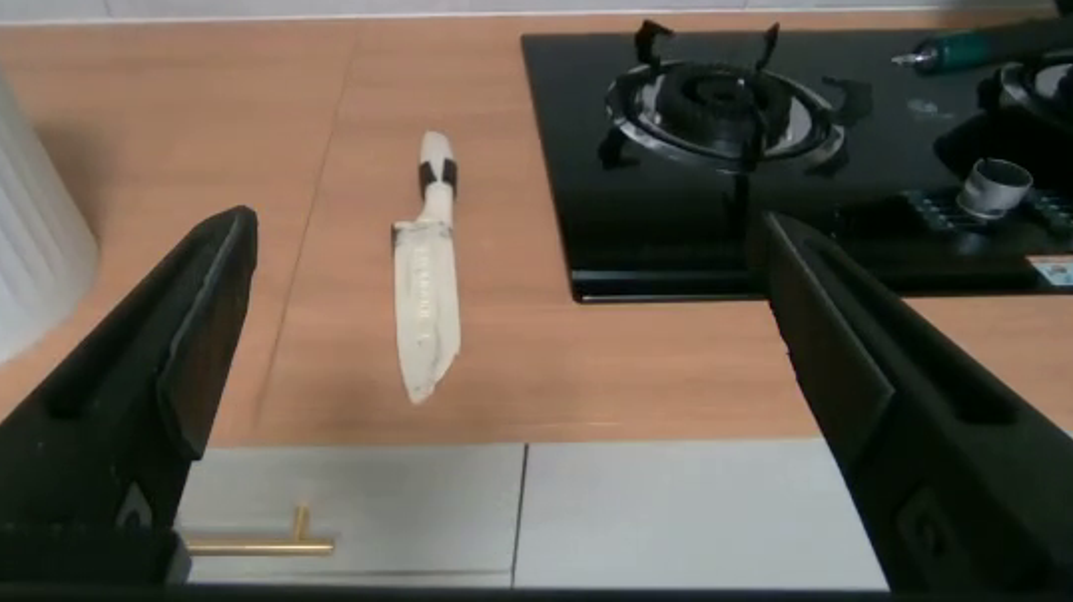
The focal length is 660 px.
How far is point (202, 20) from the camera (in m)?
0.773
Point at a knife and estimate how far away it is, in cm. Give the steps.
Location: (427, 311)
Edges: (396, 268), (453, 267)
Span in pixels = √((453 - 396)² + (268 - 267)²) = 57 px
Actual span ≈ 3.7 cm
Depth = focal length · actual span / span in pixels = 660 · 3.7 / 57 = 42.8 cm
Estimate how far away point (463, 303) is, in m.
0.413
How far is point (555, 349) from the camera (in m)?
0.391
